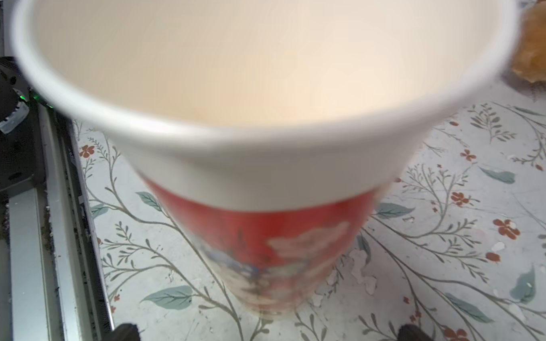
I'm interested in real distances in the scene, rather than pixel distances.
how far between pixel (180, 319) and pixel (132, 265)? 5.5 centimetres.
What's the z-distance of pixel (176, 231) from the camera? 21.0 centimetres.
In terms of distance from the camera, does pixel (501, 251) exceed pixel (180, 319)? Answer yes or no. Yes.
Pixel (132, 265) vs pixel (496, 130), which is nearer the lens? Pixel (132, 265).
